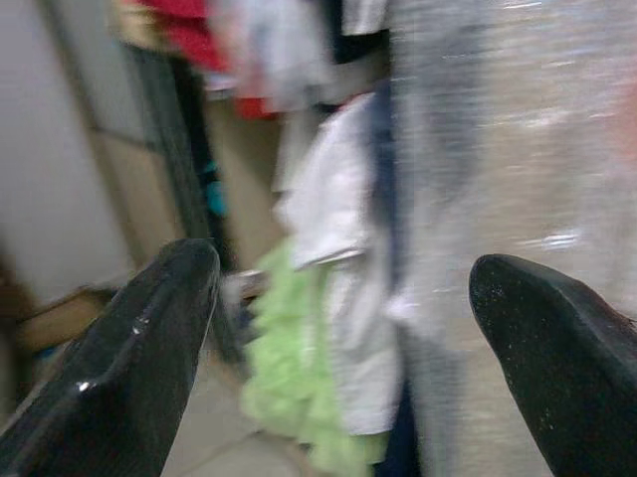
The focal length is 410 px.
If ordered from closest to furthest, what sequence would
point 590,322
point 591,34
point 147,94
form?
point 590,322 < point 591,34 < point 147,94

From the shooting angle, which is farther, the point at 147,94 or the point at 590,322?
the point at 147,94

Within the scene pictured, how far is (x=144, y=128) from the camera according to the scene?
925 mm

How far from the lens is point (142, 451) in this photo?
0.214 feet

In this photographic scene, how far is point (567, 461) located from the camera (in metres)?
0.069

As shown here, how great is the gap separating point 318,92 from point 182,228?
21.65 inches

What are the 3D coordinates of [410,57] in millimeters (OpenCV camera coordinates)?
(50, -104, 231)

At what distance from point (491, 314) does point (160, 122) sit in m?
0.919

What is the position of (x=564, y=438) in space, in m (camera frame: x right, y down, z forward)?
(0.041, 0.034, 0.069)

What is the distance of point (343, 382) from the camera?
589 millimetres

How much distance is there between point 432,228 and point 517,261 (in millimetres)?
193

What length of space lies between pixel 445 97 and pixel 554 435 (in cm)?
19.9

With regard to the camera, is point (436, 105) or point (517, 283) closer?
point (517, 283)

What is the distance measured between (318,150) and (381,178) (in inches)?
3.64

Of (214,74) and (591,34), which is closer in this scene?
(591,34)

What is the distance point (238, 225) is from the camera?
41.48 inches

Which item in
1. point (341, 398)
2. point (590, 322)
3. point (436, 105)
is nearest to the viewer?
point (590, 322)

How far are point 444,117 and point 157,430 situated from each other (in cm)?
22.2

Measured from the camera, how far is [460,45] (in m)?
0.213

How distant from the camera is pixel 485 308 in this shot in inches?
3.81

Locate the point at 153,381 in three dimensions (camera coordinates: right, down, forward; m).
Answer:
(-0.028, 0.023, 0.066)

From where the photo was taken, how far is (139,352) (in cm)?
6.1

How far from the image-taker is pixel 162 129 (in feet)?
2.900
